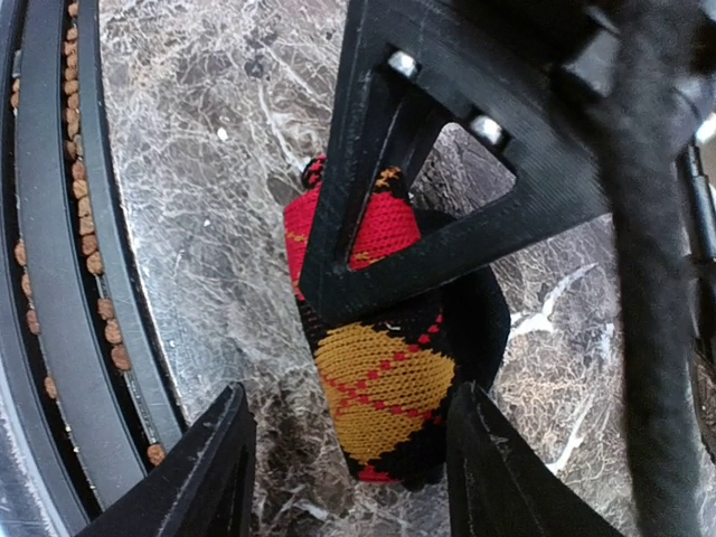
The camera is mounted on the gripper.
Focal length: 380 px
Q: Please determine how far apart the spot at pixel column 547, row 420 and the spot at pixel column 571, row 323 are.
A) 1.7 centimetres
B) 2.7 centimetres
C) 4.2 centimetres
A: C
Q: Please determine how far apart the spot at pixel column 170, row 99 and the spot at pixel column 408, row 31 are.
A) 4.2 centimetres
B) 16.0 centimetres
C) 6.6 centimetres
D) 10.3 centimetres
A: D
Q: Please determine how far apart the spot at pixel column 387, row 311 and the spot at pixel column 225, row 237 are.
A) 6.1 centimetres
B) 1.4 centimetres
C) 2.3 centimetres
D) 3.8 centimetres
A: A
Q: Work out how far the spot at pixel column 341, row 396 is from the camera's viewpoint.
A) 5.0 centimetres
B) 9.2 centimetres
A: B
